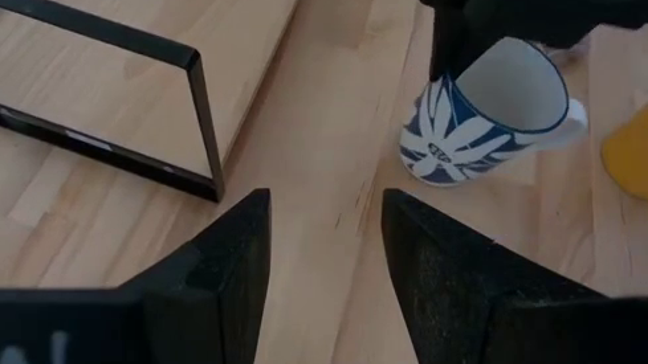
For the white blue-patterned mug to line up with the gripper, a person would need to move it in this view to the left.
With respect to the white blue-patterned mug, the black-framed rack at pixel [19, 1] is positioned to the left in the frame.
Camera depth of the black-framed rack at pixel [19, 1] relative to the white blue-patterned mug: closer.
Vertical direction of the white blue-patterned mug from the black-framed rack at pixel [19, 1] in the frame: down
